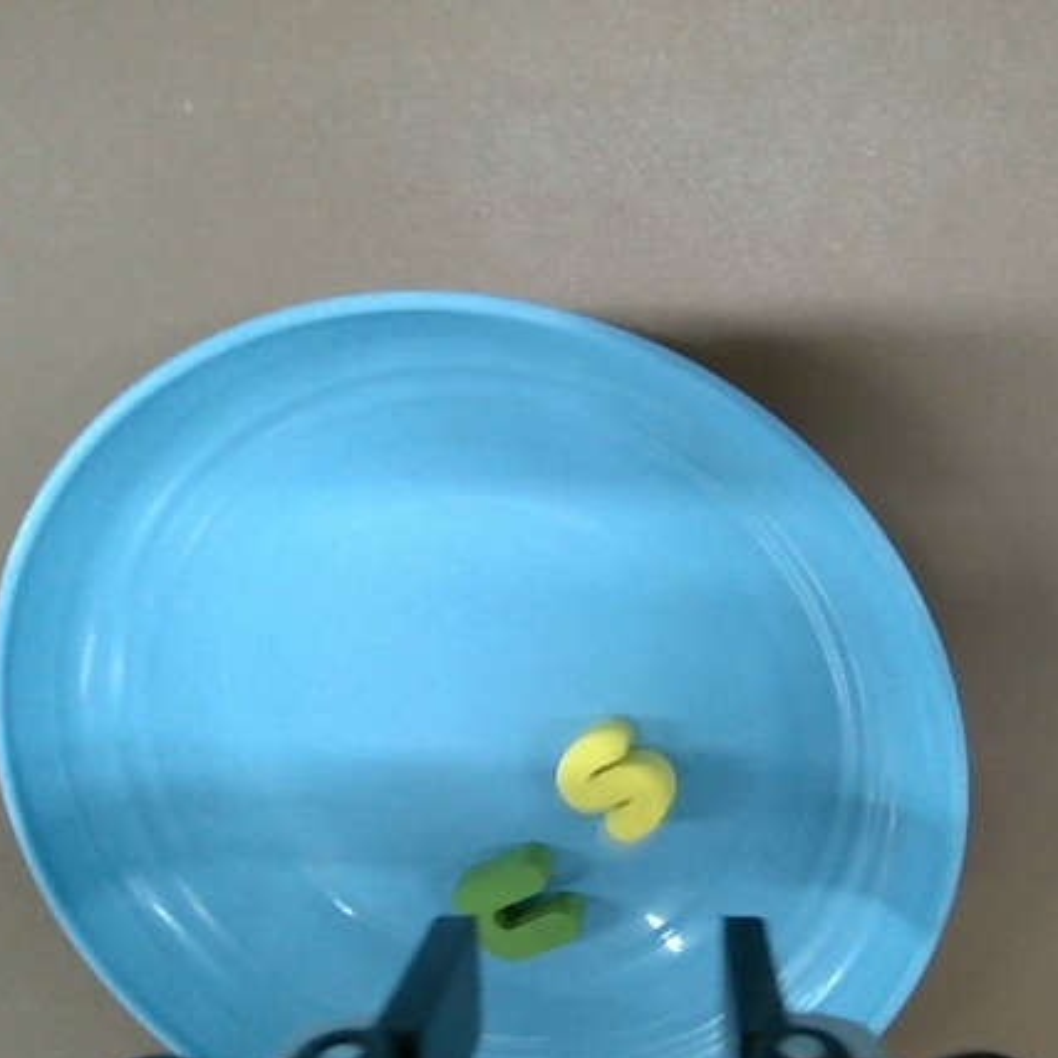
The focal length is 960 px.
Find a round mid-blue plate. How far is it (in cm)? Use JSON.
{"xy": [229, 620], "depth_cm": 20.2}
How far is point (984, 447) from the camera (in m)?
0.185
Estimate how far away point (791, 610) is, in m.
0.185
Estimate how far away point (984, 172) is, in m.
0.170
